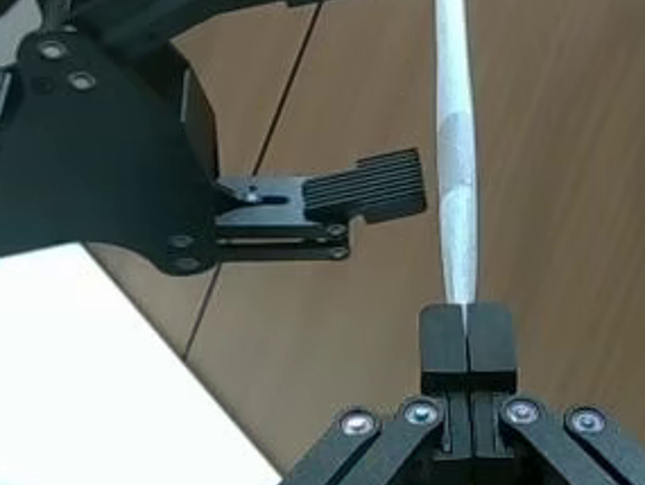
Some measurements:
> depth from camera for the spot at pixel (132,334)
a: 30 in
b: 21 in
a
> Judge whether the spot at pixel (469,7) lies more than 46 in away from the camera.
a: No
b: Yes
a
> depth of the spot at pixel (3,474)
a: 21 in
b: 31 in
a
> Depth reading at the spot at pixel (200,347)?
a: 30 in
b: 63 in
a
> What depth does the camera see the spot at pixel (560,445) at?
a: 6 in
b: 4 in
a
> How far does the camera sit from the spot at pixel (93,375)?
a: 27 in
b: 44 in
a
